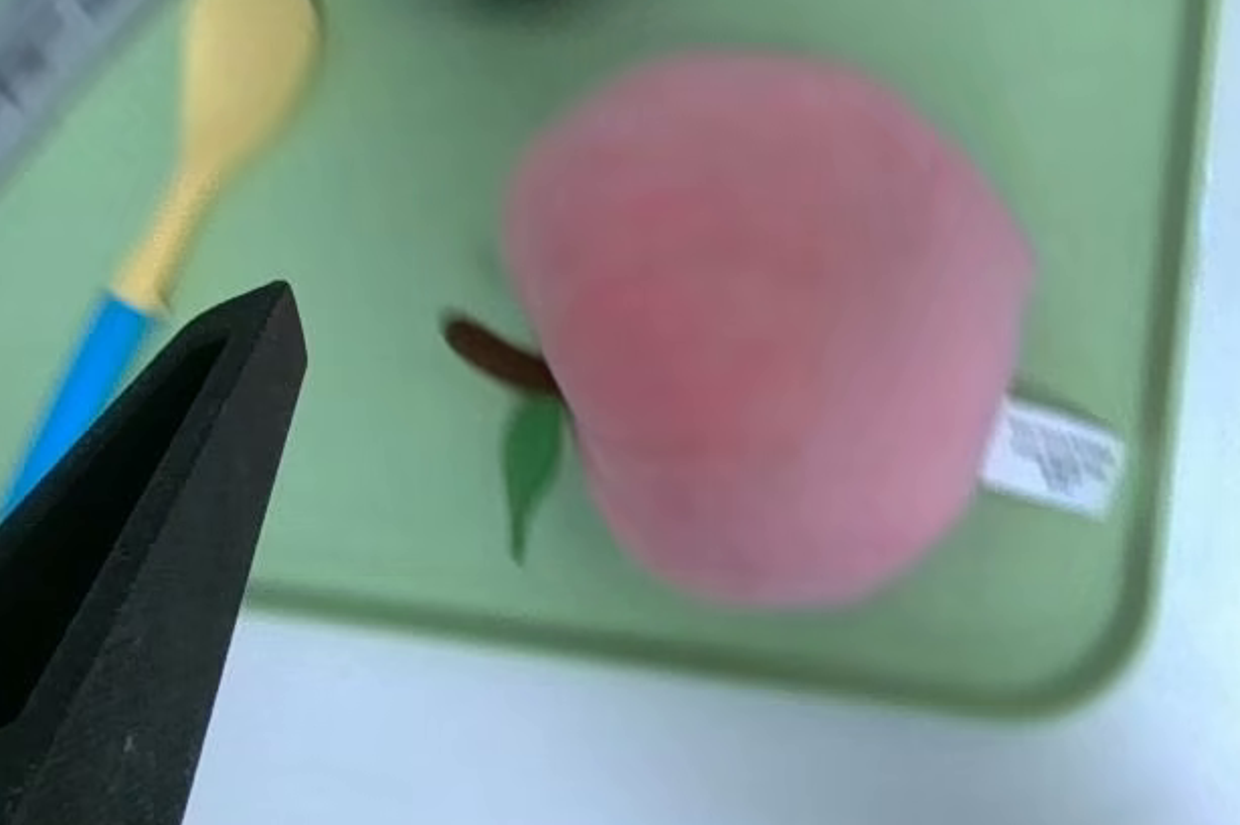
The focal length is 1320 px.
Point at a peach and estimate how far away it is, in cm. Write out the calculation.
Pixel: (773, 322)
Endpoints: (697, 55), (885, 583)
Size in pixels = √((885 - 697)² + (583 - 55)²) = 560 px
Real size ≈ 11.8 cm
Depth = focal length · real size / size in pixels = 1320 · 11.8 / 560 = 27.8 cm
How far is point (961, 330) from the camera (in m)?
0.276
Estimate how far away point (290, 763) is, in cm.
37.0
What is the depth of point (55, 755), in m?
0.073
